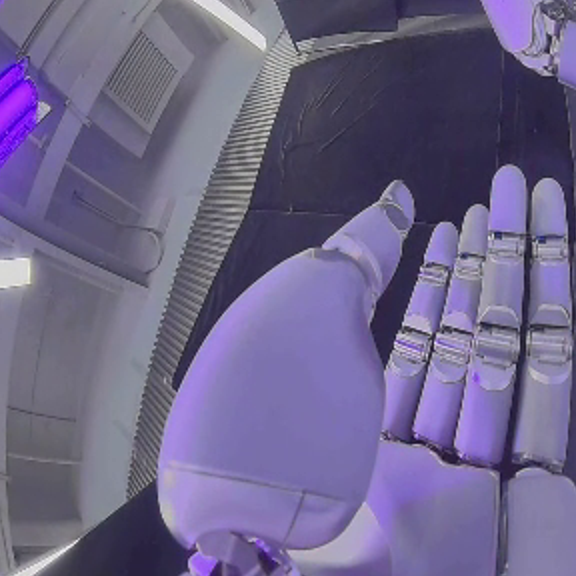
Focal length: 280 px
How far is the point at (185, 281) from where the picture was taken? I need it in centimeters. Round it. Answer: Around 165 cm.
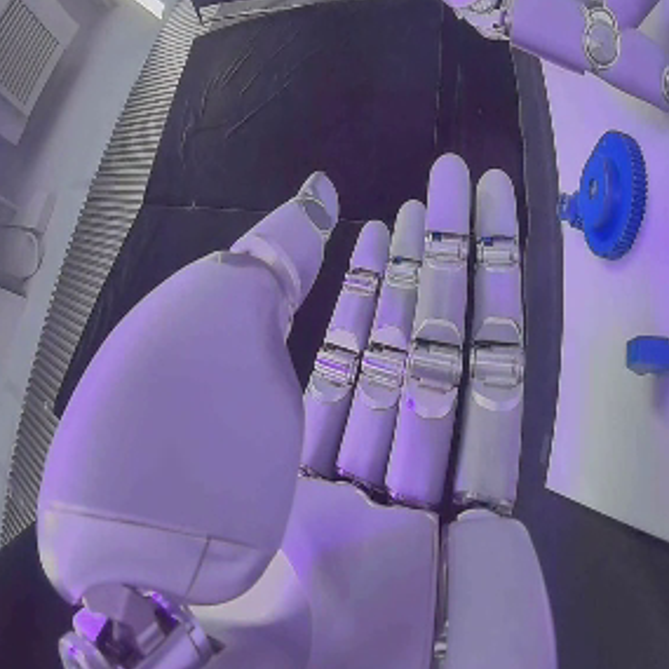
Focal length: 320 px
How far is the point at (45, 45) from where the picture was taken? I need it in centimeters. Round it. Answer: Around 113 cm.
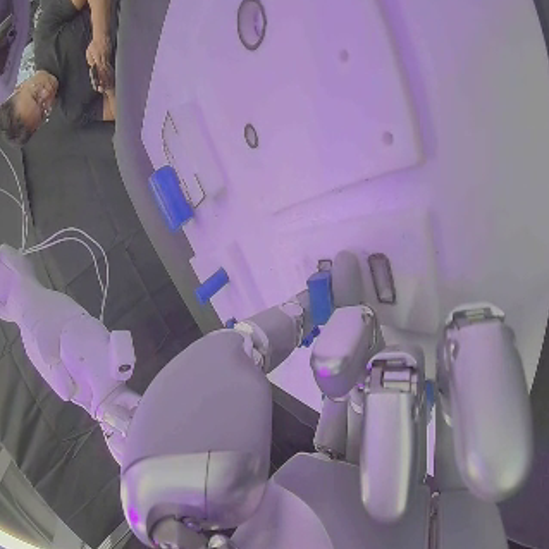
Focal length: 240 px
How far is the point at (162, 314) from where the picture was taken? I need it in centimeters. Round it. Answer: Around 112 cm.
